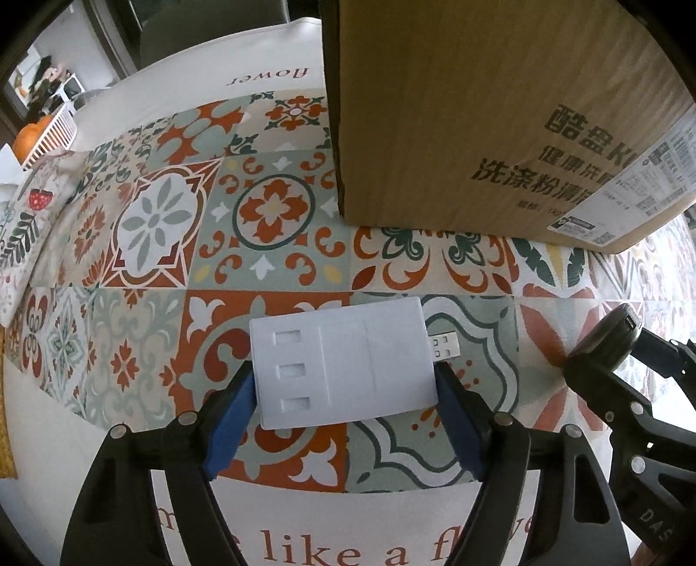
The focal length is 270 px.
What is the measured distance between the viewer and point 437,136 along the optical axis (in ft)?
0.246

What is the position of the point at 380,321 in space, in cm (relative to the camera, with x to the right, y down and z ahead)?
(1.5, 1.0, 11.0)

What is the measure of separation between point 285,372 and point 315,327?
0.073 feet

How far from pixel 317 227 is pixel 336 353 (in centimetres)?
7.1

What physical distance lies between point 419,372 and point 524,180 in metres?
0.094

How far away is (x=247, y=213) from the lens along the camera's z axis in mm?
146

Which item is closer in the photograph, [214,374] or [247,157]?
[214,374]

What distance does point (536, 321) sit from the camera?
0.126 meters

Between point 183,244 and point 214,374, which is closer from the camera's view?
point 214,374

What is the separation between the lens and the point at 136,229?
14.7cm

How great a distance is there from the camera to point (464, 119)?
6.6 cm

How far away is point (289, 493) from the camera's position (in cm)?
10.4

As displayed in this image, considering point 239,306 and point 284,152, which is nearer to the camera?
point 239,306

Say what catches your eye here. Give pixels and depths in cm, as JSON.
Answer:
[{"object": "patterned tablecloth", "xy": [270, 209], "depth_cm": 14.6}, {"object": "white USB hub", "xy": [344, 364], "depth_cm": 10.5}]

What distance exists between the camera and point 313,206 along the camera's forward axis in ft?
0.480

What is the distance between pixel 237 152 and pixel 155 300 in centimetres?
11.6

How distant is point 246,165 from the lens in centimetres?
15.8

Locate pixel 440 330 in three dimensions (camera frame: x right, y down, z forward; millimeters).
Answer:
(47, 17, 126)
